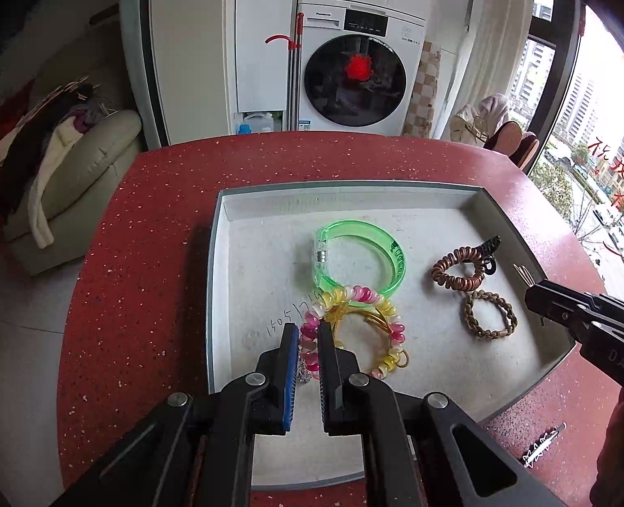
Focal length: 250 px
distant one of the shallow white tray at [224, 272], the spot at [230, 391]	the shallow white tray at [224, 272]
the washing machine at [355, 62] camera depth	0.896m
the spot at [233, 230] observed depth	0.215m
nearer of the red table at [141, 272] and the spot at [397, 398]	the spot at [397, 398]
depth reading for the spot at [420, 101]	1.114m
